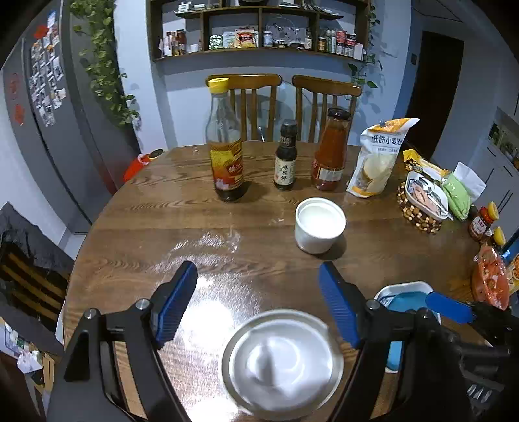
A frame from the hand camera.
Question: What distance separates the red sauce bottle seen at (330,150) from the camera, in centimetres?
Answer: 37.2 cm.

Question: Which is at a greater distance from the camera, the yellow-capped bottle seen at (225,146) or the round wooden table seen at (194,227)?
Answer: The round wooden table.

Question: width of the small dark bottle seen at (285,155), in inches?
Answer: 1.7 in.

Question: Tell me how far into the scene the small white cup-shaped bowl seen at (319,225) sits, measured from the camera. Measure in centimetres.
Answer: 32.4 cm.

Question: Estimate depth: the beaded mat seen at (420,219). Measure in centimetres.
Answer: 36.3 cm.

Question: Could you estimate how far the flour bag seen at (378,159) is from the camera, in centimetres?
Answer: 36.1 cm.

